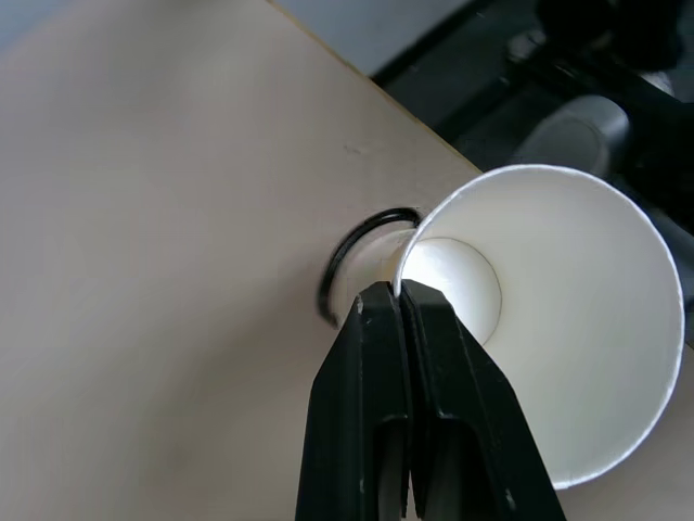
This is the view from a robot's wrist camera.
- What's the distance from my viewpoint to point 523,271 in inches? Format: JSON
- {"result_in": 5.8}
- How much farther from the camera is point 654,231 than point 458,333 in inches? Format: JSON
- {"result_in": 1.1}
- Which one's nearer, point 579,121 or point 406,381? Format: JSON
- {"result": "point 406,381"}
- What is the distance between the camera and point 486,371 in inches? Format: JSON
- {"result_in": 2.5}
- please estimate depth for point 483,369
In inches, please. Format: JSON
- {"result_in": 2.5}
